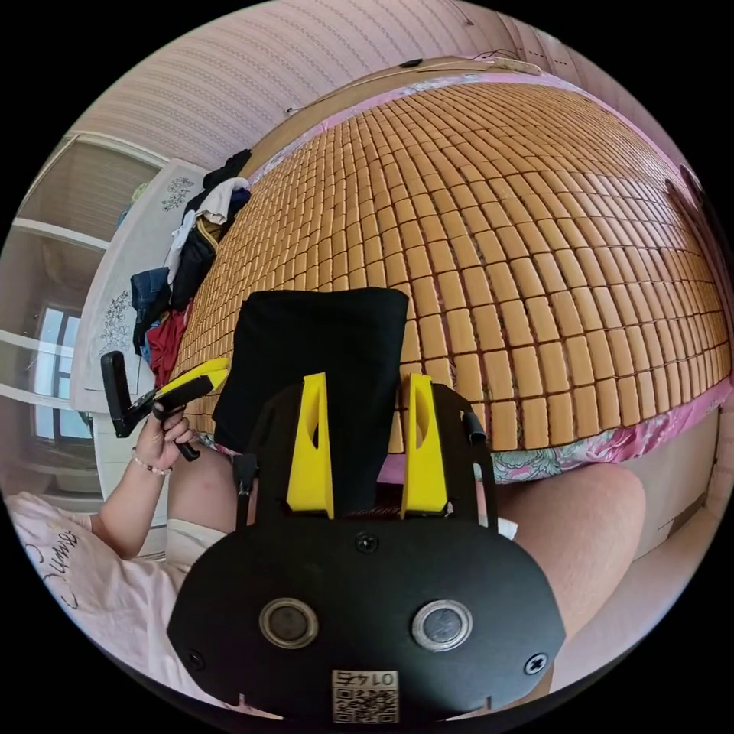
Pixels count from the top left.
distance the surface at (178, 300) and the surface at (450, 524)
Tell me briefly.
Roughly 88 centimetres in a straight line.
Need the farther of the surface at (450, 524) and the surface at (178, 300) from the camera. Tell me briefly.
the surface at (178, 300)
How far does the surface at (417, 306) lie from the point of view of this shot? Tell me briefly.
19 centimetres.
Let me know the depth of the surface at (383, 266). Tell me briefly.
Around 22 centimetres.
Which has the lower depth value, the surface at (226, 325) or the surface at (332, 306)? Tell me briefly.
Looks like the surface at (332, 306).
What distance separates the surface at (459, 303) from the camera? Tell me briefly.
Somewhere near 17 centimetres.
